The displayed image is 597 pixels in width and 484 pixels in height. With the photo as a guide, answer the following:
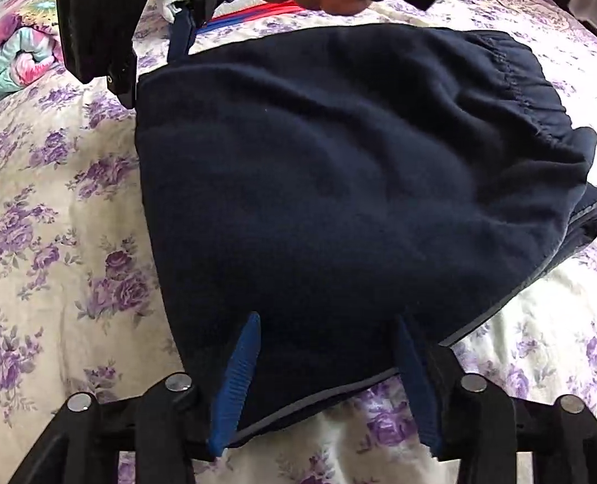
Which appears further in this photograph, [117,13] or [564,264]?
[564,264]

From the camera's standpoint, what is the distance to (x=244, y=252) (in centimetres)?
13.5

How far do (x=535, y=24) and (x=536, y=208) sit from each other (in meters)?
0.599

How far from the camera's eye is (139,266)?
17.6 centimetres

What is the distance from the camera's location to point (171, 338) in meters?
0.151

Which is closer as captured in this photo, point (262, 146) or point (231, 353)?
point (231, 353)

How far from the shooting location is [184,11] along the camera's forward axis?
175 millimetres

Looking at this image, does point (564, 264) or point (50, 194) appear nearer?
point (564, 264)

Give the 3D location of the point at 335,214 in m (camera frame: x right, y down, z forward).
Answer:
(0.015, -0.011, 0.143)

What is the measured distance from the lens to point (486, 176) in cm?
15.2

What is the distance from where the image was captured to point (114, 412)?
0.226 feet

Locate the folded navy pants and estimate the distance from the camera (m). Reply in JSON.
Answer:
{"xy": [350, 191], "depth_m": 0.150}

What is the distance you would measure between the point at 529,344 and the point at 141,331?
0.622 ft

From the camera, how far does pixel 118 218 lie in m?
0.196

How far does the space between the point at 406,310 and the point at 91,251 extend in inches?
6.97

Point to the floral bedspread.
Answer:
[10, 224]

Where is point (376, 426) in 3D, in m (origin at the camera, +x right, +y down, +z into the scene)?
(0.030, 0.075, 0.122)

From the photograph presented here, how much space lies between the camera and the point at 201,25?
0.618ft

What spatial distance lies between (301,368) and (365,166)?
96 millimetres
